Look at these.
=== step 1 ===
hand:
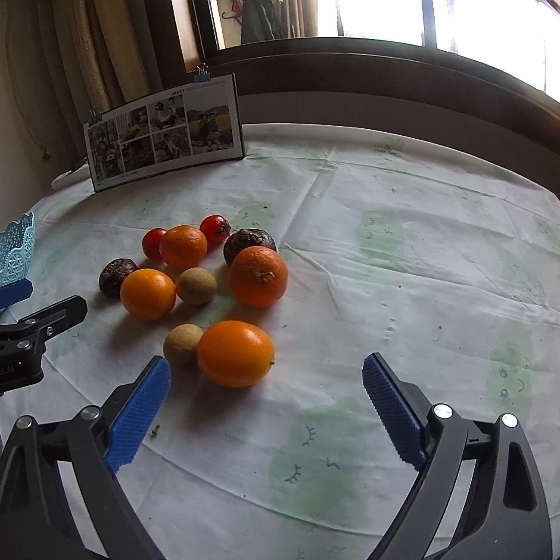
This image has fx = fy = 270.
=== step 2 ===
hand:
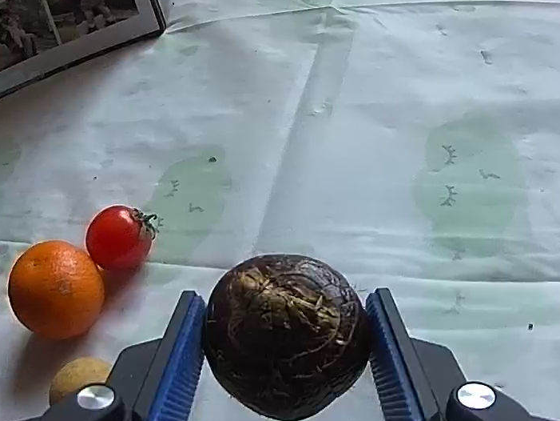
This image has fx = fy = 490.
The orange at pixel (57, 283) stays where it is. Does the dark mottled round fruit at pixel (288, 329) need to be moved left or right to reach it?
left

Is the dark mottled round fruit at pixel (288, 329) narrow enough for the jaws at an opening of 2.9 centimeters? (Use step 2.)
nope

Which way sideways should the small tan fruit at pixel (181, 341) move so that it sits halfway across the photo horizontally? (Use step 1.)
right

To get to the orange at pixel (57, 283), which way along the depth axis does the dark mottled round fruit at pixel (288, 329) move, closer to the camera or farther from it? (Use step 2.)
farther

